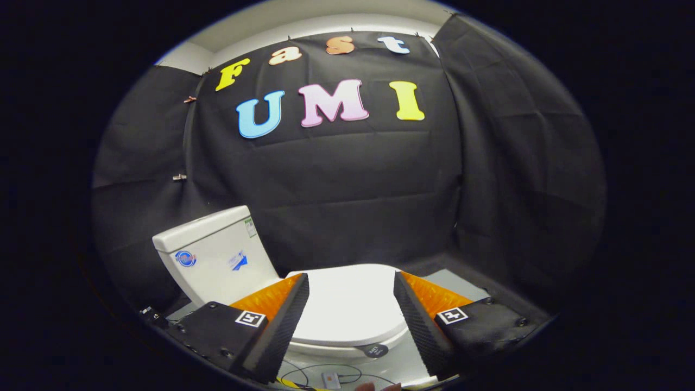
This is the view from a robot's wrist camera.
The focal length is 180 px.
**Question:** Find the tank and give the pixel. If it isn't there, say "not visible".
**Answer:** <215, 258>

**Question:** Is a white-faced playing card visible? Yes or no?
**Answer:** no

